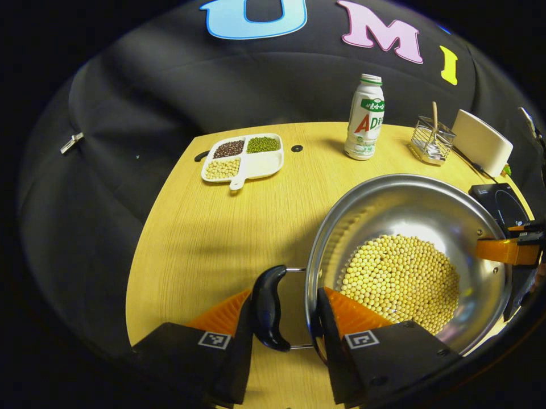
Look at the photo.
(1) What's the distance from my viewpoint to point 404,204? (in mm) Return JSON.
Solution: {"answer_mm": 199}
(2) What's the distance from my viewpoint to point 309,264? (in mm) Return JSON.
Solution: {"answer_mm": 131}
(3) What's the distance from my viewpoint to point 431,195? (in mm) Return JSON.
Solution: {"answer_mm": 178}
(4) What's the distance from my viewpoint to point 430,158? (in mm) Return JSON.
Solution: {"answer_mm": 292}
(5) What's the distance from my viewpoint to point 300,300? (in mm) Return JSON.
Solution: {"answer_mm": 183}
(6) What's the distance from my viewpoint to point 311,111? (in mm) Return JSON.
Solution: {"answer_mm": 530}
